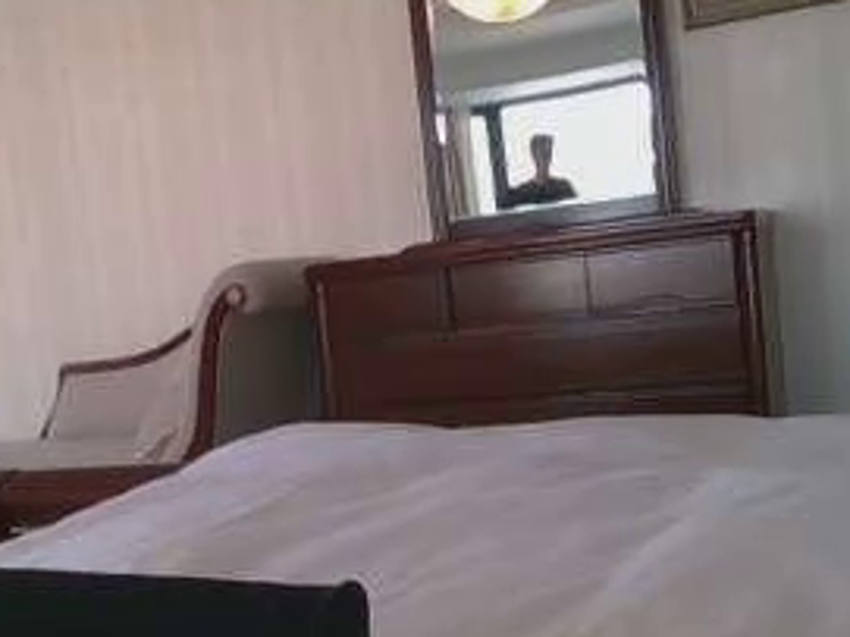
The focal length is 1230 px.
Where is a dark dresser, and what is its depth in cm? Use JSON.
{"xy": [638, 315], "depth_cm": 298.5}
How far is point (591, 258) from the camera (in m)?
3.018
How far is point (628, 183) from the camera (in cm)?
338.4
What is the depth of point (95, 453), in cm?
371.0
